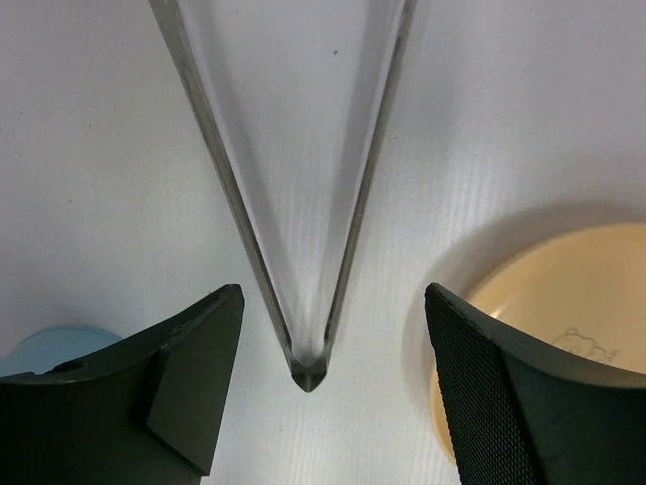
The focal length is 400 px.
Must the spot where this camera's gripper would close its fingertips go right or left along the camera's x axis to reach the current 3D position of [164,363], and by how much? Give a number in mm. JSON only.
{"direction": "left", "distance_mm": 37}

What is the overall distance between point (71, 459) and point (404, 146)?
0.193 metres

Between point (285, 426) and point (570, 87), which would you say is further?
point (285, 426)

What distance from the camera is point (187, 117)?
0.680 ft

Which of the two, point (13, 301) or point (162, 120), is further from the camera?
point (13, 301)

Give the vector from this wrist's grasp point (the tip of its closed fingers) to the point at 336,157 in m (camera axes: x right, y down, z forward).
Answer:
(0.004, -0.066, 0.066)

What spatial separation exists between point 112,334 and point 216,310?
0.165 m

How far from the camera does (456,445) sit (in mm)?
113

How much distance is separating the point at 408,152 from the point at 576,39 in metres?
0.100

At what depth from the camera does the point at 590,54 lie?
20.0cm

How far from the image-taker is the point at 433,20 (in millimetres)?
195

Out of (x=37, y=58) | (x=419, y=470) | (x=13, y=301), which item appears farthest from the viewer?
(x=419, y=470)

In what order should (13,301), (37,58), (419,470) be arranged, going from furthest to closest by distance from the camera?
(419,470) > (13,301) > (37,58)

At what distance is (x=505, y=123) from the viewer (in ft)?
0.690

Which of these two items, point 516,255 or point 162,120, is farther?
point 516,255

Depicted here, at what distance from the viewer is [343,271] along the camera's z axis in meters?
0.236

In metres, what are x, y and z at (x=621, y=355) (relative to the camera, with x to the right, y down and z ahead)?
(0.189, 0.072, 0.251)

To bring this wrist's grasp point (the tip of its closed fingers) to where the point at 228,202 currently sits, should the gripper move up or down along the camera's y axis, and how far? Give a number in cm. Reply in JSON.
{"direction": "up", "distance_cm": 4.2}

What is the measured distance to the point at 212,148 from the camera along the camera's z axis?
0.212 m

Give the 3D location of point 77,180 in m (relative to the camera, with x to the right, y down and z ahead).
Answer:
(-0.139, -0.035, 0.217)

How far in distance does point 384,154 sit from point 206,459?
0.164 metres

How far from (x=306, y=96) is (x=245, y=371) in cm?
17.4

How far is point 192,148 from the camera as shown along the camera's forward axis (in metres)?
0.212

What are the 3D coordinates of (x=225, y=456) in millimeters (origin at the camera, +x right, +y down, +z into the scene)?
(-73, 152, 280)

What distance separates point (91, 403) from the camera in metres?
0.060

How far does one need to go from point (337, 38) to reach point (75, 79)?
0.447 ft

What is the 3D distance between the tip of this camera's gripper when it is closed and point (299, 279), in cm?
9.0
